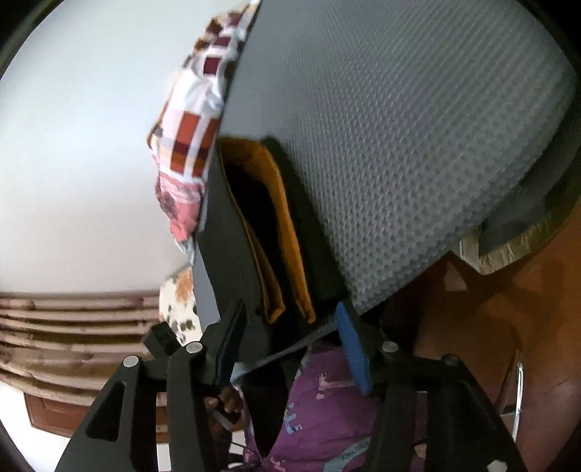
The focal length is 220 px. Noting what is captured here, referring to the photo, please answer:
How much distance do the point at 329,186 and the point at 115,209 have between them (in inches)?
35.22

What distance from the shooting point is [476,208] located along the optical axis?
0.068 m

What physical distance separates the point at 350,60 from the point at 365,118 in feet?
0.184

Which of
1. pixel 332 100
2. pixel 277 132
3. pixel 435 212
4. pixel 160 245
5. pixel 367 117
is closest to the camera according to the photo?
pixel 435 212

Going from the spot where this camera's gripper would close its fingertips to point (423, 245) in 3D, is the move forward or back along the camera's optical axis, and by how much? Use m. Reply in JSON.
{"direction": "back", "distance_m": 0.036}

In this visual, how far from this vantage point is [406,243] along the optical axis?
0.101m

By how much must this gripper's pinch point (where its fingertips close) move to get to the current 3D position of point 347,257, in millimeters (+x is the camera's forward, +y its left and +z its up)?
(9, -36, 29)

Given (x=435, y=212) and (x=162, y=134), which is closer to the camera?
(x=435, y=212)

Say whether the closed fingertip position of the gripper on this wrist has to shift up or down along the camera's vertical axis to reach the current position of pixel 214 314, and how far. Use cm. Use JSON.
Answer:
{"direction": "down", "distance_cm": 14.8}

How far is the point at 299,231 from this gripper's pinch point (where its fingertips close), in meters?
0.057

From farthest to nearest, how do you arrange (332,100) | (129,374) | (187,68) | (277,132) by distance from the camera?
(187,68)
(277,132)
(332,100)
(129,374)

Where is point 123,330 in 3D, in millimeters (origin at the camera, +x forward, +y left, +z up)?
(967, 969, -499)

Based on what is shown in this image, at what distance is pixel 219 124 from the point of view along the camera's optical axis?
44.5 centimetres

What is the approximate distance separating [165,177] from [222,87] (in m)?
0.293

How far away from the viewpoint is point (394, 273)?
108 millimetres

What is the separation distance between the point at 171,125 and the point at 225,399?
0.586 metres

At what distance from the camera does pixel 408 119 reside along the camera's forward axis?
0.091 metres

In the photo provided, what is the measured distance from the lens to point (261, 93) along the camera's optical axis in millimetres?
246

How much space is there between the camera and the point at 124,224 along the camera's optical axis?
75.2 cm

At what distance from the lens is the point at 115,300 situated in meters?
1.038

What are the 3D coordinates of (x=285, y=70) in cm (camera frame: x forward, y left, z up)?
(19.3, 0.4, 19.3)

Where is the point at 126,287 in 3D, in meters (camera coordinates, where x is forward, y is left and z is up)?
(1.075, 0.987, -0.260)

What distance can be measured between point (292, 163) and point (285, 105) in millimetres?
69

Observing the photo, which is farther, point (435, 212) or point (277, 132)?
point (277, 132)

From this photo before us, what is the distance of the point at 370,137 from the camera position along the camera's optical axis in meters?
0.115

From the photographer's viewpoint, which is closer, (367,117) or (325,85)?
(367,117)

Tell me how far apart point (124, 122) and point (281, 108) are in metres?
0.590
